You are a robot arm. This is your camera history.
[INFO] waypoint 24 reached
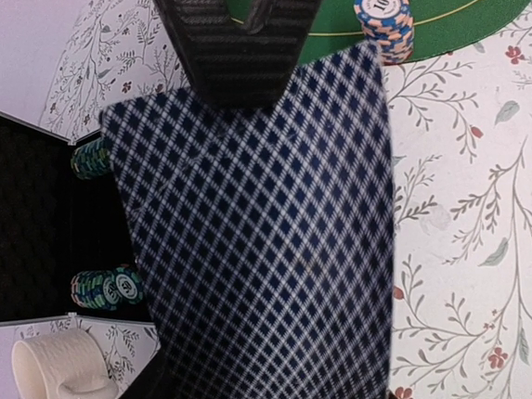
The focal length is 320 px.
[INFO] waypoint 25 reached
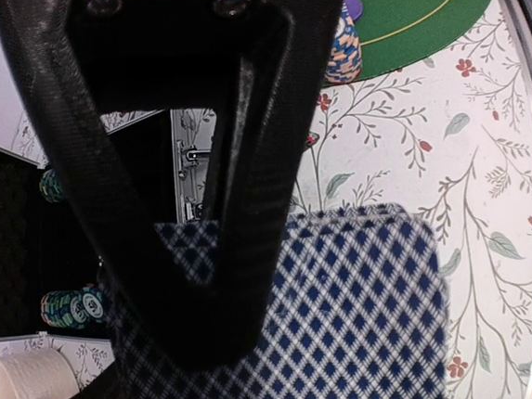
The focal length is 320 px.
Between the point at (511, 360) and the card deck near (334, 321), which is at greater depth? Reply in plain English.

The point at (511, 360) is farther.

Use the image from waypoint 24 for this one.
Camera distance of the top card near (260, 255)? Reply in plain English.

It's roughly 6.1 cm from the lens.

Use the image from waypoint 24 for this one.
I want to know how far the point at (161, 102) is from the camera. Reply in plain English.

The camera is 5.6 cm from the point at (161, 102).

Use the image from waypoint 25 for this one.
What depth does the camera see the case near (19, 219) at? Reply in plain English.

It's 27.9 cm away.

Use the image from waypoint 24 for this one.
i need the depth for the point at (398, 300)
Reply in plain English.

The point at (398, 300) sits about 20.4 cm away.

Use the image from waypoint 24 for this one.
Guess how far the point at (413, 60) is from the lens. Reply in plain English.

Somewhere near 22.2 cm.

